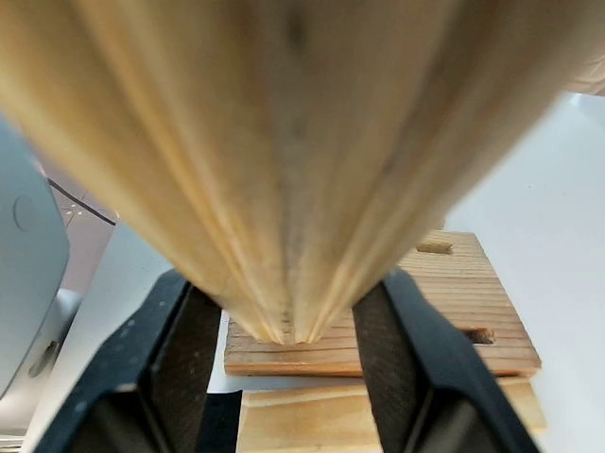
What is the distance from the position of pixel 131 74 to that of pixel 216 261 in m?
0.036

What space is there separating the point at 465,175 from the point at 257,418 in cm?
18.1

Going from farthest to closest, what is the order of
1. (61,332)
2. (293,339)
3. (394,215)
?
(61,332), (293,339), (394,215)

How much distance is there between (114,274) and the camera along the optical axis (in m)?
0.254

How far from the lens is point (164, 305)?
66 mm

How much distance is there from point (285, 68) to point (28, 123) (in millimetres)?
37

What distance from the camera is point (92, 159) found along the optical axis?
43 mm

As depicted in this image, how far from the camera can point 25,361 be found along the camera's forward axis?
19.1cm

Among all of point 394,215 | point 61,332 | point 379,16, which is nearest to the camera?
point 379,16

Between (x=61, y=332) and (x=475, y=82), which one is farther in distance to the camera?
(x=61, y=332)

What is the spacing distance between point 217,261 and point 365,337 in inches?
1.79

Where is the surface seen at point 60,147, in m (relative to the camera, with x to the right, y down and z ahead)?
(-0.035, -0.014, 0.043)

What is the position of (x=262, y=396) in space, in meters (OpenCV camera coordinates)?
(-0.022, 0.096, 0.178)

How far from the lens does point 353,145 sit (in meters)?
0.041

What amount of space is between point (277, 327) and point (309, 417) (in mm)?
123

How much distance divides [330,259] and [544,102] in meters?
0.042

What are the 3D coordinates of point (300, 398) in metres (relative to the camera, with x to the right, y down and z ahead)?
(0.002, 0.098, 0.180)

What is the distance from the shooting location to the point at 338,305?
7.7 centimetres

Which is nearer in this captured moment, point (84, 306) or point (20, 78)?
point (20, 78)

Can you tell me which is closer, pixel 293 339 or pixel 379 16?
pixel 379 16

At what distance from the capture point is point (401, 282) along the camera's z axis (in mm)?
71

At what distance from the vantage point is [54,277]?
192 millimetres

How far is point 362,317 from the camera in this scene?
0.262 ft
